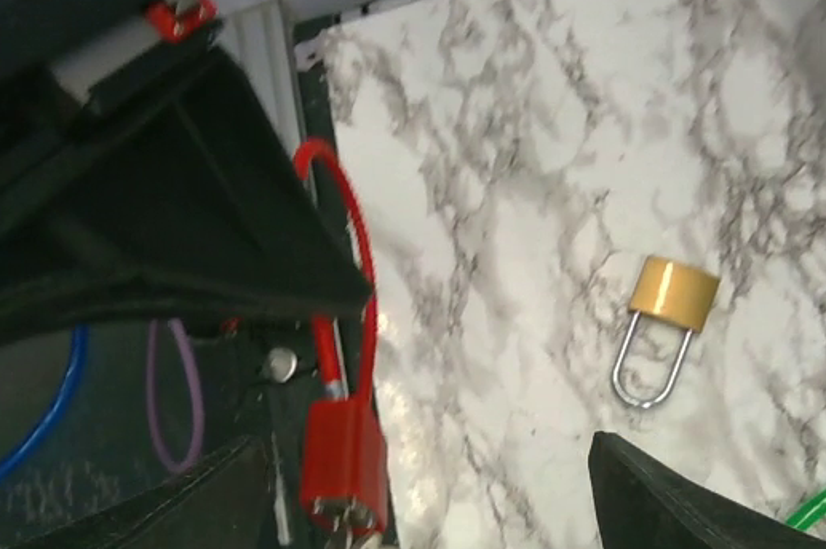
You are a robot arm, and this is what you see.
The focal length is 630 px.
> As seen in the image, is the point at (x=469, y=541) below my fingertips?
yes
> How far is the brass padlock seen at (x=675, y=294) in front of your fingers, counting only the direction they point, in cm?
25.8 centimeters
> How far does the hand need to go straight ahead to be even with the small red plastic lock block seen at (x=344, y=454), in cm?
1.1 centimeters
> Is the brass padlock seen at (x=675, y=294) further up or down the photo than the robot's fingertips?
up
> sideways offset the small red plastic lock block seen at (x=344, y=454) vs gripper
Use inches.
0.9 inches left
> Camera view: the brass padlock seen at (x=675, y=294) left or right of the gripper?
right
